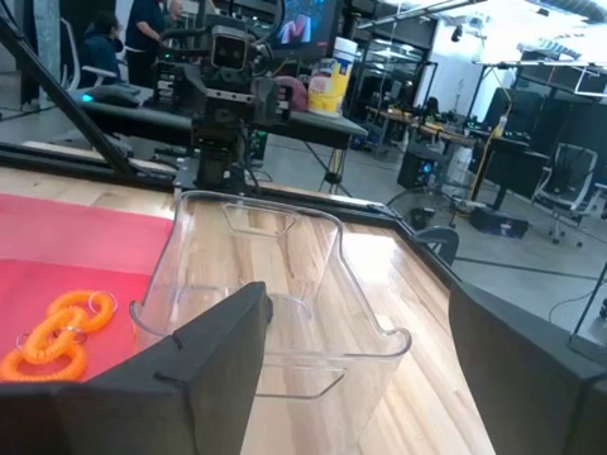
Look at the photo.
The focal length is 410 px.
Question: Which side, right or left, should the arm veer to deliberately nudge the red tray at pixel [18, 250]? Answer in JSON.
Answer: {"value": "left"}

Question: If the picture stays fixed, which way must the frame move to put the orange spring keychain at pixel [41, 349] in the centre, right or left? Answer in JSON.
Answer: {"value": "left"}

